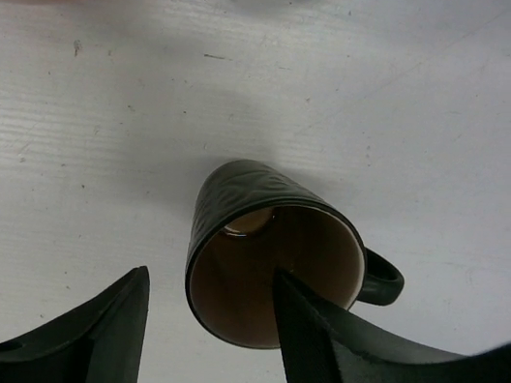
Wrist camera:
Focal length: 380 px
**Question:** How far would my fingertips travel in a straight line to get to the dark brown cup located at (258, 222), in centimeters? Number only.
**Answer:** 7.2

